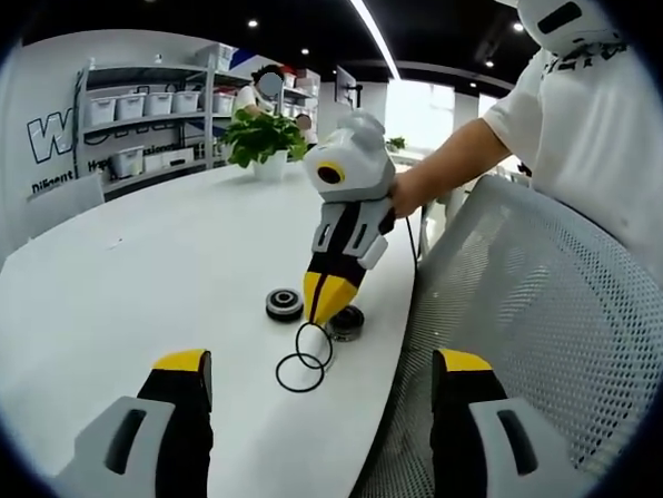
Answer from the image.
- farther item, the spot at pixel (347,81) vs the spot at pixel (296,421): the spot at pixel (347,81)
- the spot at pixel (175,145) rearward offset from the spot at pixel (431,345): 1.99 m
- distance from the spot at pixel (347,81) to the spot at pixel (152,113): 1.88 m
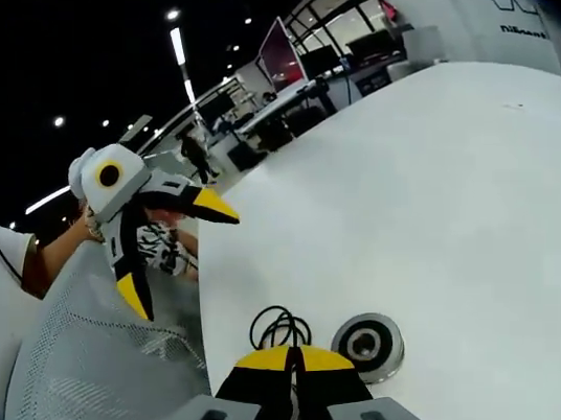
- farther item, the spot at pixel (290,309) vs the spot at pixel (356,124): the spot at pixel (356,124)
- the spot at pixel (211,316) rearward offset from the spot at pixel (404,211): 0.04 m
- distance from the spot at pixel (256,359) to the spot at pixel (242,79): 4.54 m
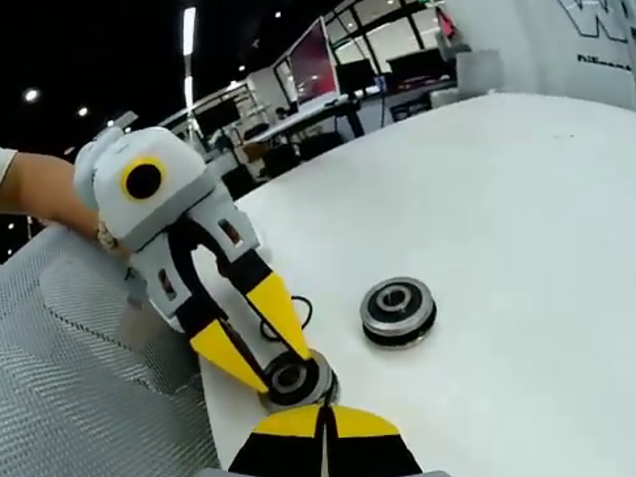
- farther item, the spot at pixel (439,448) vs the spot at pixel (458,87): the spot at pixel (458,87)
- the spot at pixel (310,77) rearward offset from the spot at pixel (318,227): 0.41 m
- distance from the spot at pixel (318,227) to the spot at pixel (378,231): 0.08 m
